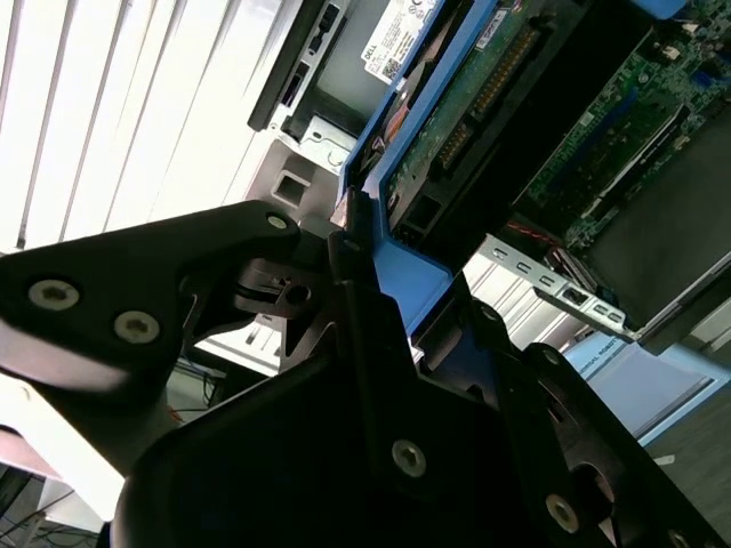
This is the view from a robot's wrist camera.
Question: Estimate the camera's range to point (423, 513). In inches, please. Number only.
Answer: 2.5

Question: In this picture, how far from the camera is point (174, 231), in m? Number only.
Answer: 0.090

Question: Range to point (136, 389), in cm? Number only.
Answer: 6.6

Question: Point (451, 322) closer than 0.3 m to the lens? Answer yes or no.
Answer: yes

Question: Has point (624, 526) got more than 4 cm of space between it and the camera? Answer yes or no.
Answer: yes

